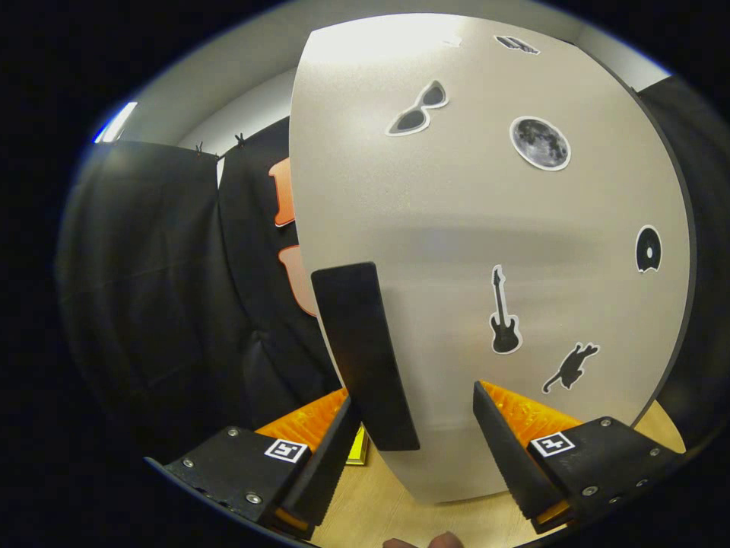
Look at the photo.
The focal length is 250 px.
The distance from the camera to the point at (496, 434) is 84 mm.
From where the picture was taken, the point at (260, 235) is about 829 mm away.
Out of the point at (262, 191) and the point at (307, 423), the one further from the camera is the point at (262, 191).
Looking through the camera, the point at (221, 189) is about 899 mm away.
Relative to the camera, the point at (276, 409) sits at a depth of 810 mm.
